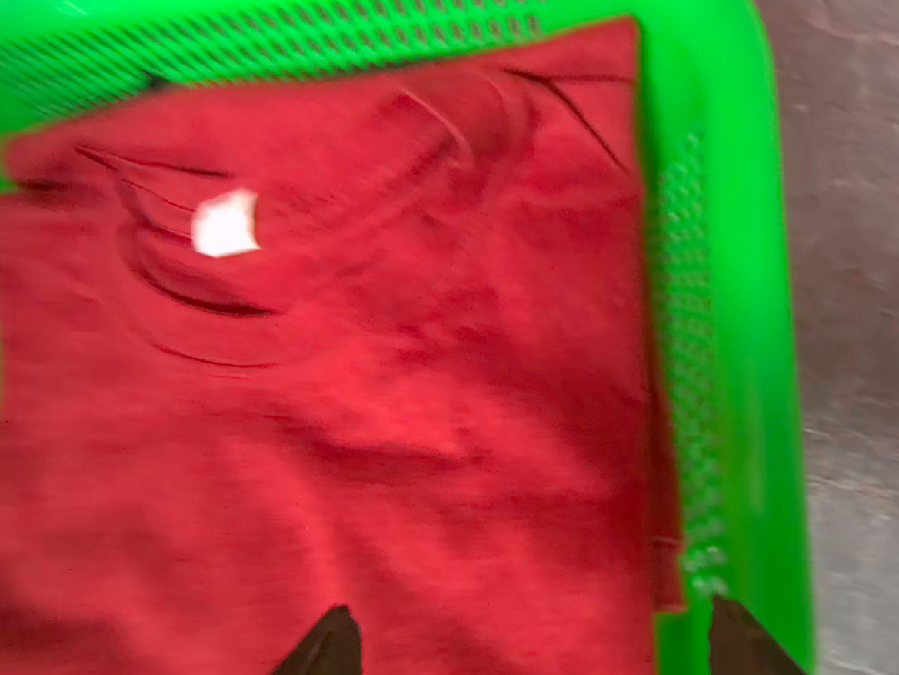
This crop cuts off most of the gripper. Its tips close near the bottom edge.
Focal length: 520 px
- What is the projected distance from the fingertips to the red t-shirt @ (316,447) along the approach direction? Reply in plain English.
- Depth-wise, along the approach, the red t-shirt @ (316,447) lies in front of the fingers by 94 mm.
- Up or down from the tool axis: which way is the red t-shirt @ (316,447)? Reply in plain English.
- For pointing at the red t-shirt @ (316,447), the required vertical shift in the gripper's frame is down.
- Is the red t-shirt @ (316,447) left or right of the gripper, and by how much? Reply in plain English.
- The arm's lateral step to align the jaws with the red t-shirt @ (316,447) is 80 mm left.
